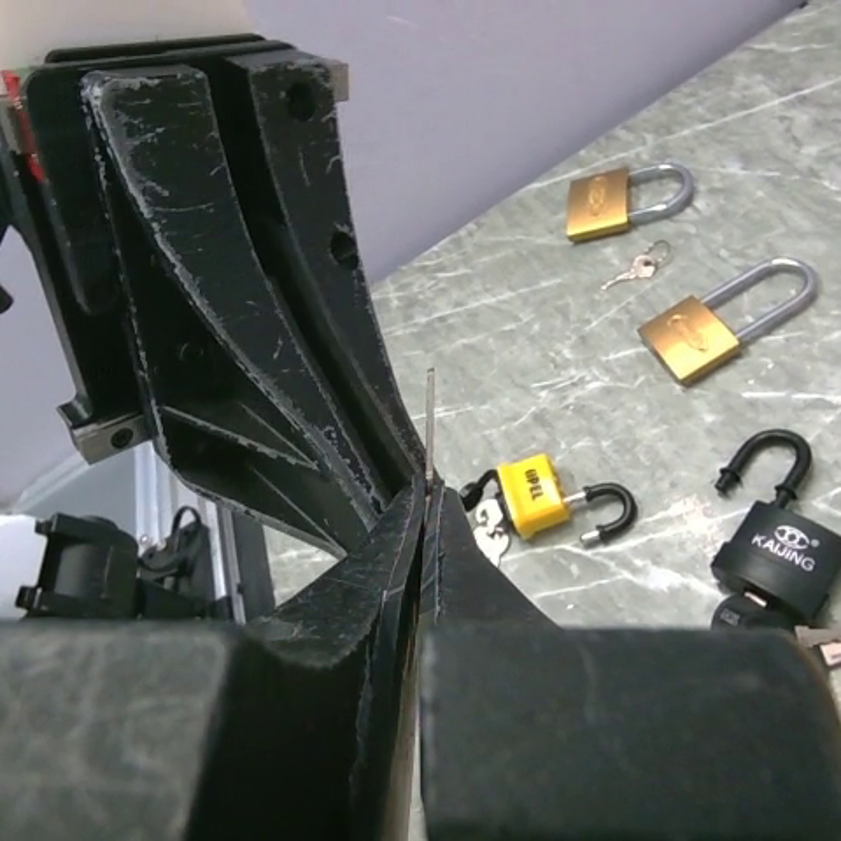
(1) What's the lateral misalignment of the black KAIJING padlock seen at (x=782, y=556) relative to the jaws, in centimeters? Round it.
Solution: The arm's lateral step to align the jaws with the black KAIJING padlock seen at (x=782, y=556) is 17 centimeters to the right.
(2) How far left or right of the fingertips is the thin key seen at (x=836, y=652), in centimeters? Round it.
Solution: Measured sideways from the fingers, the position of the thin key seen at (x=836, y=652) is 20 centimeters to the right.
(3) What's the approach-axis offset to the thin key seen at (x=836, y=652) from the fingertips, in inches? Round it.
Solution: Looking down the gripper's axis, the fingertips are behind the thin key seen at (x=836, y=652) by 2 inches.
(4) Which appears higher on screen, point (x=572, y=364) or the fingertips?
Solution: Point (x=572, y=364) is higher in the picture.
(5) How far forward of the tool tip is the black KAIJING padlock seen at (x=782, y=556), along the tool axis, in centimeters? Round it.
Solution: The fingertips would draw level with the black KAIJING padlock seen at (x=782, y=556) after a forward move of 9 centimeters.
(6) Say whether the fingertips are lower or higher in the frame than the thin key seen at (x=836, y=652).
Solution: In the frame, the fingertips appear higher than the thin key seen at (x=836, y=652).
